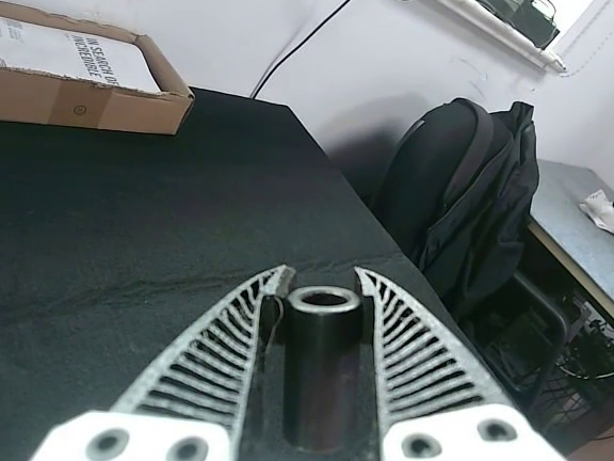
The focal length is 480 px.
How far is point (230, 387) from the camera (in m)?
0.090
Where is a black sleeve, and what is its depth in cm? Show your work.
Pixel: (322, 358)
Endpoints: (284, 367), (358, 371)
Size in pixels = √((358 − 284)² + (371 − 367)²) = 74 px
Physical size ≈ 1.9 cm
Depth = focal length × physical size / size in pixels = 480 × 1.9 / 74 = 12.3 cm
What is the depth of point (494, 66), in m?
1.036
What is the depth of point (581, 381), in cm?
145.8
